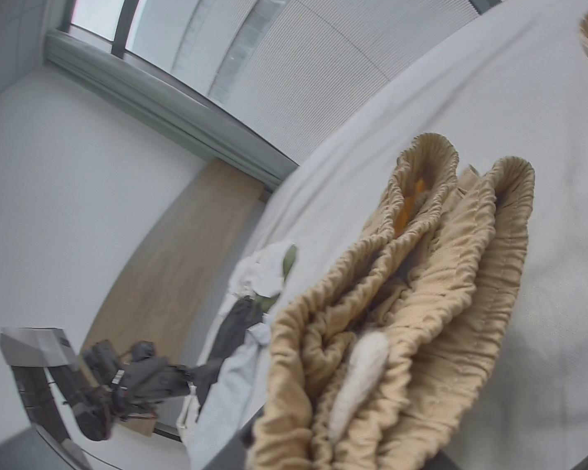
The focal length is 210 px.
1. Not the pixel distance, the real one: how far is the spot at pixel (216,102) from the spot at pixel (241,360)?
Approx. 146.1 cm.
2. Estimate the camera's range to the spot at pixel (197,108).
Approx. 114.8 cm.
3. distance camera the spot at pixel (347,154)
Approx. 58.5 cm.
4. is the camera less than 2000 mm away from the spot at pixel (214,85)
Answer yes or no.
Yes.
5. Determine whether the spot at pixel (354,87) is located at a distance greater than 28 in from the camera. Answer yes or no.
Yes.
